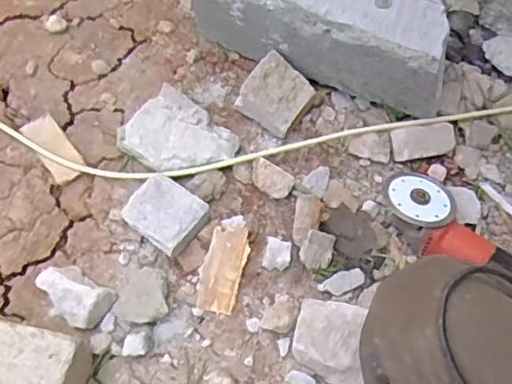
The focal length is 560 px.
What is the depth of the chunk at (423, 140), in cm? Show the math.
Endpoints: (390, 146), (455, 135)
True span ≈ 10.4 cm
Span in pixels = √((455 - 390)² + (146 - 135)²) = 66 px
Distance from the camera = focal length · true span / span in pixels = 560 · 10.4 / 66 = 88.2 cm
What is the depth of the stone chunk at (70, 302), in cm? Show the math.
Endpoints: (37, 274), (104, 317)
True span ≈ 10.8 cm
Span in pixels = √((104 - 37)² + (317 - 274)²) = 80 px
Distance from the camera = focal length · true span / span in pixels = 560 · 10.8 / 80 = 75.6 cm
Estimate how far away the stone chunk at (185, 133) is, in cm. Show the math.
Endpoints: (151, 98), (230, 158)
True span ≈ 15.6 cm
Span in pixels = √((230 - 151)² + (158 - 98)²) = 99 px
Distance from the camera = focal length · true span / span in pixels = 560 · 15.6 / 99 = 88.2 cm
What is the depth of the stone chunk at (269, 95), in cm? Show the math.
Endpoints: (296, 70), (253, 122)
True span ≈ 11.1 cm
Span in pixels = √((296 - 253)² + (122 - 70)²) = 67 px
Distance from the camera = focal length · true span / span in pixels = 560 · 11.1 / 67 = 92.8 cm
